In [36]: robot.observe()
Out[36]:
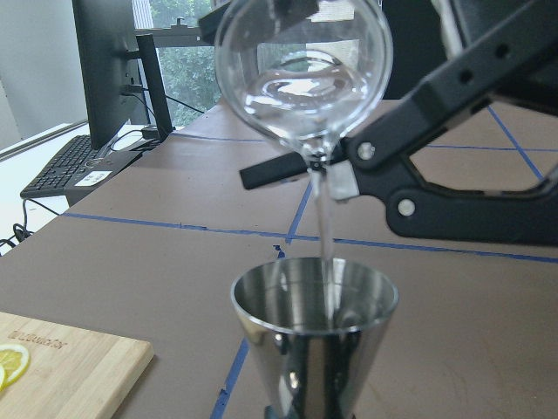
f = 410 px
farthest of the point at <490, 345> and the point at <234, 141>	point at <234, 141>
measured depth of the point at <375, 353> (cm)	22.5
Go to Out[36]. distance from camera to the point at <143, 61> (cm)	102.7
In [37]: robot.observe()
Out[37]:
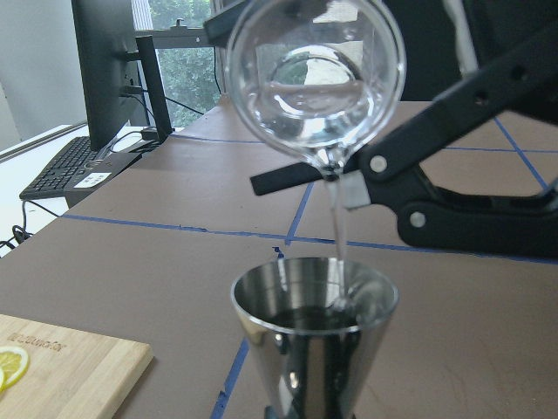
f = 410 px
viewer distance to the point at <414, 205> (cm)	11.9
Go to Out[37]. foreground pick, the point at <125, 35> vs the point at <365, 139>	point at <365, 139>
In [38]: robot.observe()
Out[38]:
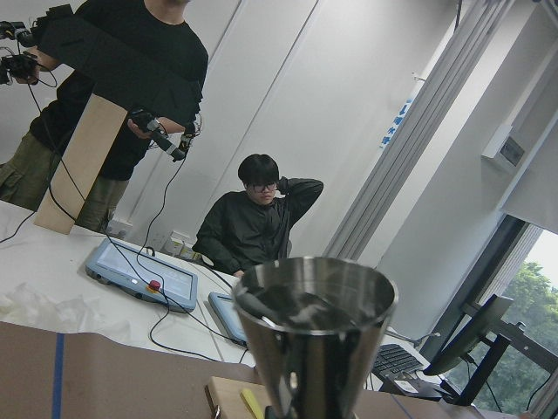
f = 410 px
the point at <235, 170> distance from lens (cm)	272.3
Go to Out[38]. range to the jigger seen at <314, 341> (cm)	19.3
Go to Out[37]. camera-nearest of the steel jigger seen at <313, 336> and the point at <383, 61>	point at <383, 61>
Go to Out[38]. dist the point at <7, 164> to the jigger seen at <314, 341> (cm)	158.4
